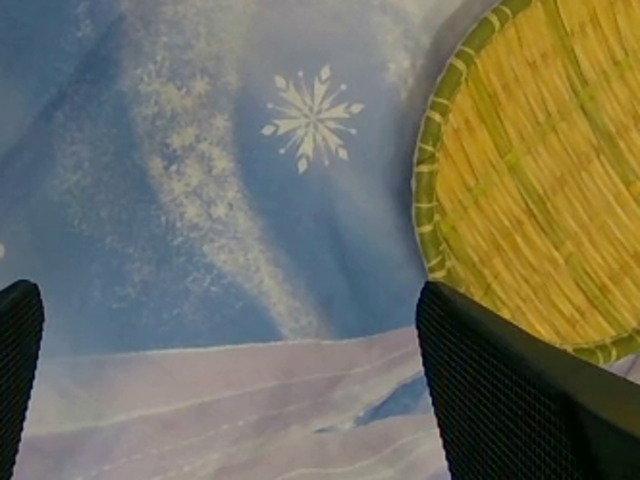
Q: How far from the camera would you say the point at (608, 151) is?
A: About 35.2 cm.
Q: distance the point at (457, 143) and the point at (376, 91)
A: I'd say 4.0 cm.
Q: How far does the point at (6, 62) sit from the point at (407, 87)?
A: Roughly 15.9 cm in a straight line.
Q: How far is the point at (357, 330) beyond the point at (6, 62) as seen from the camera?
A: That's about 7.2 cm.
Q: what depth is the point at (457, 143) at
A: Somewhere near 31.9 cm.
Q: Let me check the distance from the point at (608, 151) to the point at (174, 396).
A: About 22.0 cm apart.
